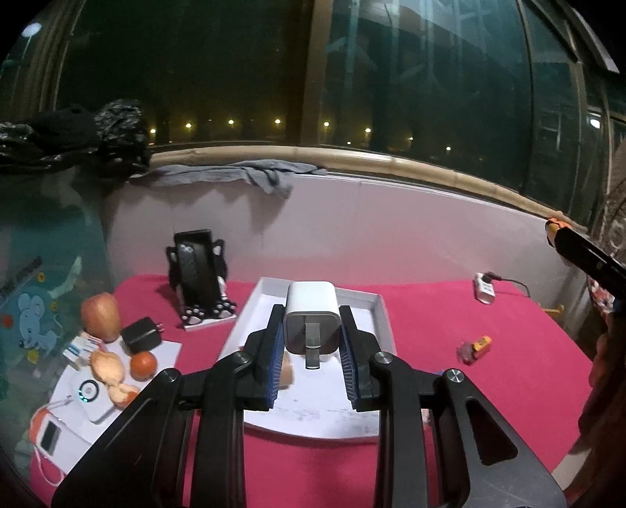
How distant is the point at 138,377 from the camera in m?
0.254

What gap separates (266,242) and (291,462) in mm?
411

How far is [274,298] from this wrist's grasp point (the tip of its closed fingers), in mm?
382

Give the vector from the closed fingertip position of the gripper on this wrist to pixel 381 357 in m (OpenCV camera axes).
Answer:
(0.025, 0.001, -0.054)

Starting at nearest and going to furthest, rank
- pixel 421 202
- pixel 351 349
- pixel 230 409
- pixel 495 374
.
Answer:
pixel 230 409, pixel 351 349, pixel 495 374, pixel 421 202

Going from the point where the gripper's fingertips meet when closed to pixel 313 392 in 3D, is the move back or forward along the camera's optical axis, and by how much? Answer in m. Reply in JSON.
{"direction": "forward", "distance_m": 0.179}

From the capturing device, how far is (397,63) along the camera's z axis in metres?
0.528

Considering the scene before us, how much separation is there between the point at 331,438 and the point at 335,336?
0.208m

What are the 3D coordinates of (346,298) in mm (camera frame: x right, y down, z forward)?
(78, 89, 496)

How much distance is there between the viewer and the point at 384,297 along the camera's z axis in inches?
21.60

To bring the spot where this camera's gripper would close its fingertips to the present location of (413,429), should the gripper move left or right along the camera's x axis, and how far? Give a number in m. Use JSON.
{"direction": "right", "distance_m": 0.027}

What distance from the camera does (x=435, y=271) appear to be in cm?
60.7

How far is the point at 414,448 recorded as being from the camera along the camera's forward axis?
4.0 cm

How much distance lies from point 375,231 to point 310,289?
442mm

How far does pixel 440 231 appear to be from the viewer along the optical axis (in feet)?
1.821

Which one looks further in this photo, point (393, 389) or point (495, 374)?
point (495, 374)

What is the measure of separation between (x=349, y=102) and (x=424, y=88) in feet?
0.905

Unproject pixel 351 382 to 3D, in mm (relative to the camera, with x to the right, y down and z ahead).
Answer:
(14, 43, 74)

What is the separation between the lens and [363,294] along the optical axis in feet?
1.603

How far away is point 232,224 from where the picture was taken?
18.80 inches

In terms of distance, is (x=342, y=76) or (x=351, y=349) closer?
(x=351, y=349)

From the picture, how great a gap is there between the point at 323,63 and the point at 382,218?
1.330 ft

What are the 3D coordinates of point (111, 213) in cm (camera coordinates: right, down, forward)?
(-45.4, -9.8, 41.0)

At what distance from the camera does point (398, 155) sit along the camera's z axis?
651mm

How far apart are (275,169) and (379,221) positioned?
0.253m

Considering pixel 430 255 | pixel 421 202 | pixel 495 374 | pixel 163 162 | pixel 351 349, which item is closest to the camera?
pixel 351 349
